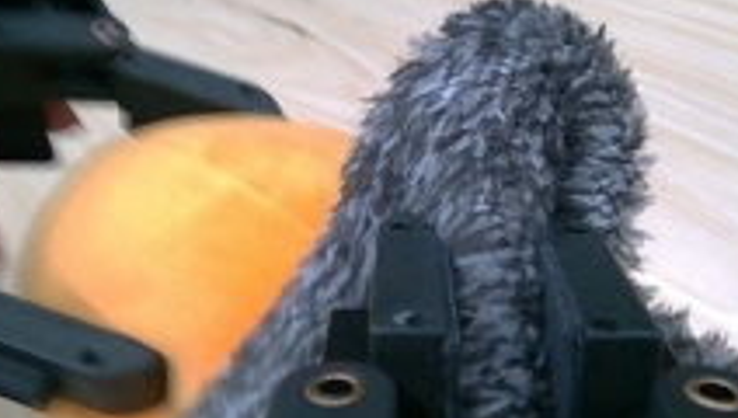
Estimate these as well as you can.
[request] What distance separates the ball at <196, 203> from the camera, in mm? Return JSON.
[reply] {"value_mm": 140}
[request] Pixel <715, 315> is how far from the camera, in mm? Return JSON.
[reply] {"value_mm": 220}
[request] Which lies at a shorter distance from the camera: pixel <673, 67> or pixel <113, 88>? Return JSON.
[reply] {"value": "pixel <113, 88>"}
